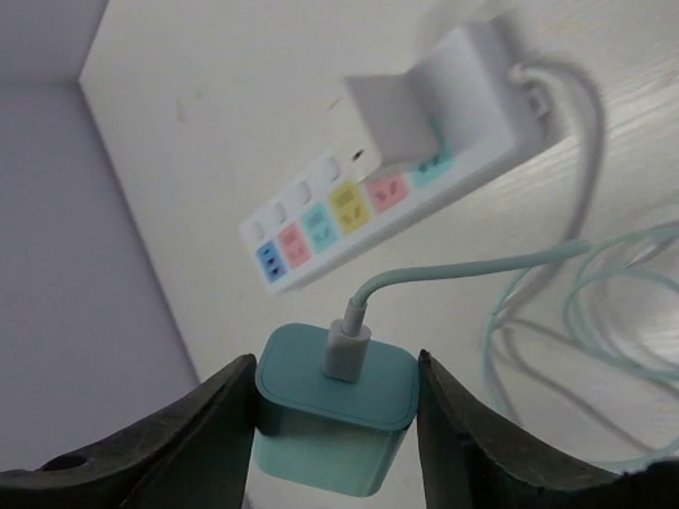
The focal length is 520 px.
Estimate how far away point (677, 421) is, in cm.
29.2
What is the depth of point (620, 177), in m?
0.274
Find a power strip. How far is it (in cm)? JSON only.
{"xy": [324, 218], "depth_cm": 41.1}
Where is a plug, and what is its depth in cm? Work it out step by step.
Pixel: (380, 128)
Edges: (358, 77), (395, 167)
Size in pixels = sqrt((395 - 358)^2 + (167 - 77)^2) = 97 px
Physical size: about 5.4 cm
Depth = focal length * physical size / size in pixels = 520 * 5.4 / 97 = 28.9 cm
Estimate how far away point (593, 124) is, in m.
0.275
